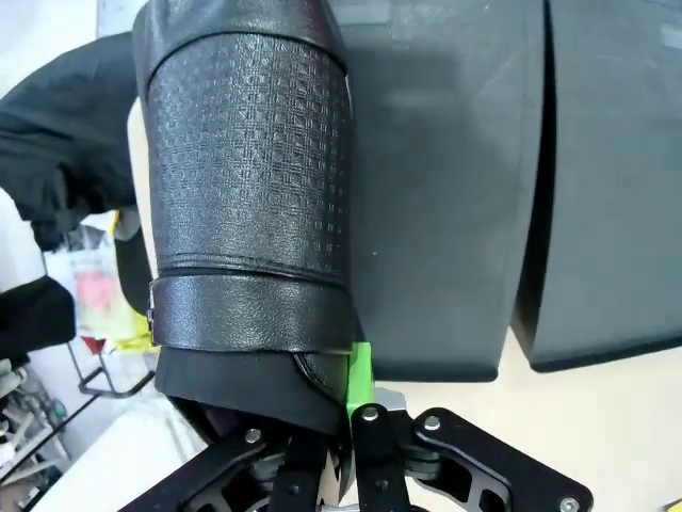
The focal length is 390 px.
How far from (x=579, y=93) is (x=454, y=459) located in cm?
17.7

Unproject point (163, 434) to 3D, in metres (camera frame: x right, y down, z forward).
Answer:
(-0.814, 0.786, 1.524)

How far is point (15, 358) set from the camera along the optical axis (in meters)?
0.827

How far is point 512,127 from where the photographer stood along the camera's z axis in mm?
171

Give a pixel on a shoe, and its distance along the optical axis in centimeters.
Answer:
(250, 180), 10.2 centimeters

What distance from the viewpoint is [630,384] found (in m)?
0.304

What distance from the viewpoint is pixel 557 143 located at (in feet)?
0.564

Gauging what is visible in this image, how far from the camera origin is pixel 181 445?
1.574 meters

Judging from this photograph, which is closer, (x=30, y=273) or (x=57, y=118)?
(x=57, y=118)

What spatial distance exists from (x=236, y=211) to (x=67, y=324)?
4.442 feet

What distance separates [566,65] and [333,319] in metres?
0.165

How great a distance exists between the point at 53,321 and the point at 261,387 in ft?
4.398

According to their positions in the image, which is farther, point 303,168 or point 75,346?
point 75,346

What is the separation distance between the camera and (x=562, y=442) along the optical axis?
1.084ft

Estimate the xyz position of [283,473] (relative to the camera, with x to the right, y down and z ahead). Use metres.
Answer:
(-0.015, 0.054, 0.089)

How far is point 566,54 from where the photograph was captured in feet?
0.487

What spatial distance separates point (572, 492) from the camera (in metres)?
0.067

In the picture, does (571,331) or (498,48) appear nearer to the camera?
(498,48)
